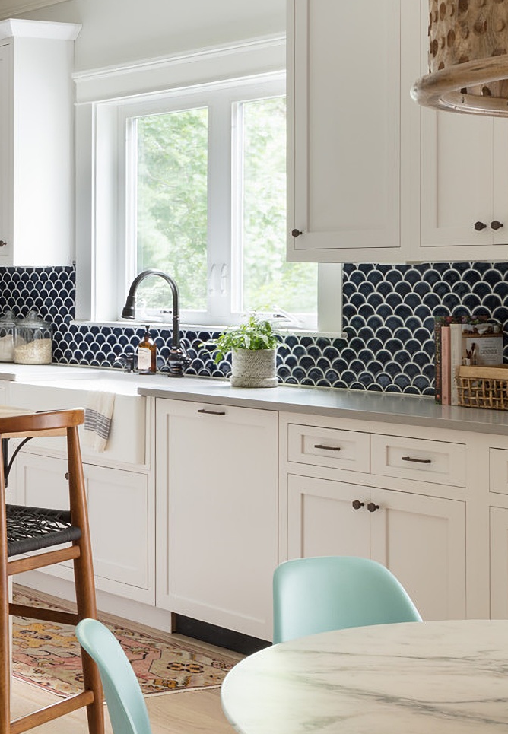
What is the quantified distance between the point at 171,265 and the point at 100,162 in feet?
2.16

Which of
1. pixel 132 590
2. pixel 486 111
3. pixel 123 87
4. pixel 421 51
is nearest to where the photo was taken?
pixel 486 111

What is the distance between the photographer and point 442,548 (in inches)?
119

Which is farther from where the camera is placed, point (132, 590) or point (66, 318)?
point (66, 318)

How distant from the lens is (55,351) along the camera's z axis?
17.2 ft

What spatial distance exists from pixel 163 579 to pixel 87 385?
3.29ft

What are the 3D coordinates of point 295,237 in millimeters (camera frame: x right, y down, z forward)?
(143, -445, 3615)

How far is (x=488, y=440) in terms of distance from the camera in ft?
9.45

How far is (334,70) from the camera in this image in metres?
3.48

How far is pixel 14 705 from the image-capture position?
10.7 feet

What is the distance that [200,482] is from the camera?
3731 mm

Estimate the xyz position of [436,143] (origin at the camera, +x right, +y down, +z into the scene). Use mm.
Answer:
(559, -683, 3210)

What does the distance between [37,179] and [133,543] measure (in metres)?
1.95

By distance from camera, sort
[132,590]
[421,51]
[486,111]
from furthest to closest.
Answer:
[132,590] > [421,51] > [486,111]

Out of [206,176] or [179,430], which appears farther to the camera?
[206,176]

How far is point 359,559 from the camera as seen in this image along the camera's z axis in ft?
6.66

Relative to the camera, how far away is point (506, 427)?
9.21ft

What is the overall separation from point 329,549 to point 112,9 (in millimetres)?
2825

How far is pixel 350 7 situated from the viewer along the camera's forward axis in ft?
11.3

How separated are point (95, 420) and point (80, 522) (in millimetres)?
1330

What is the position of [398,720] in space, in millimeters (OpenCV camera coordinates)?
(183, 447, 1328)

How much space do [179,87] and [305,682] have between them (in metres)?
3.48
